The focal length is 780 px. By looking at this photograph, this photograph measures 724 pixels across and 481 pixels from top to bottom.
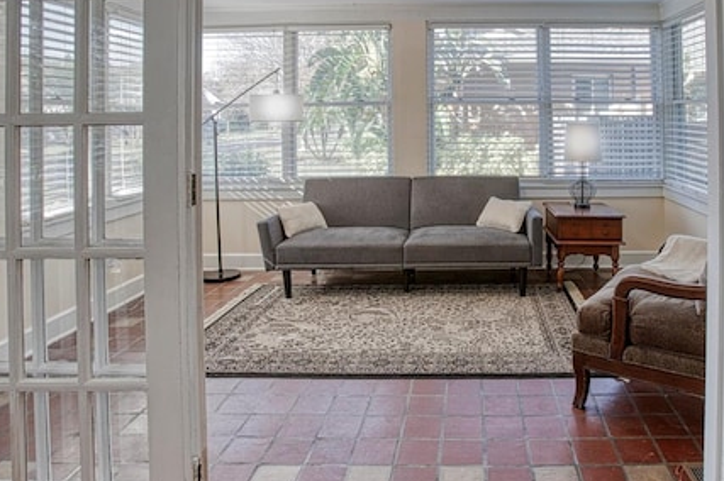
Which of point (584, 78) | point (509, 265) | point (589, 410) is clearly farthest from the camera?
point (584, 78)

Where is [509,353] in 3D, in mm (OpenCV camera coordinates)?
(809, 619, 4241)

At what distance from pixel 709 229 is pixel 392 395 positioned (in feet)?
6.25

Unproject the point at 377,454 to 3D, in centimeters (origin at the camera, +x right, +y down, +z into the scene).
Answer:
(6, 81, 297)

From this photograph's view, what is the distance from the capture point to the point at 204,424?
2.22 meters

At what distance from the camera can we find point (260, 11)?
6955 mm

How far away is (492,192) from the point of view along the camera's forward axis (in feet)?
21.4

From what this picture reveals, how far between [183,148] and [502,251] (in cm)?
400

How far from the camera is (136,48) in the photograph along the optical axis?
2032 millimetres

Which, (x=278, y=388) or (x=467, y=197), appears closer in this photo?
(x=278, y=388)

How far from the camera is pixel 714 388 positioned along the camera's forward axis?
2.06 meters

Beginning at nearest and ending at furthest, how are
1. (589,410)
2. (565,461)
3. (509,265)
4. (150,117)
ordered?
1. (150,117)
2. (565,461)
3. (589,410)
4. (509,265)

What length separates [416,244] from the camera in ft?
19.1

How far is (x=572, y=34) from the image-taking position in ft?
22.2

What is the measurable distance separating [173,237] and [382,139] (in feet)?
16.6

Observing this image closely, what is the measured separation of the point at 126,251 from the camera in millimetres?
2061

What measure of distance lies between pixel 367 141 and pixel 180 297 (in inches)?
200

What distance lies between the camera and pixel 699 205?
228 inches

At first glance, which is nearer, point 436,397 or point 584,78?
point 436,397

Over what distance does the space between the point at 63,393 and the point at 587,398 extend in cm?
223

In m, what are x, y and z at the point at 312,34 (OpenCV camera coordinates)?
(-0.42, -1.80, 6.96)

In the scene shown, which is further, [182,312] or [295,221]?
[295,221]

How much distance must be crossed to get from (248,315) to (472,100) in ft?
9.45
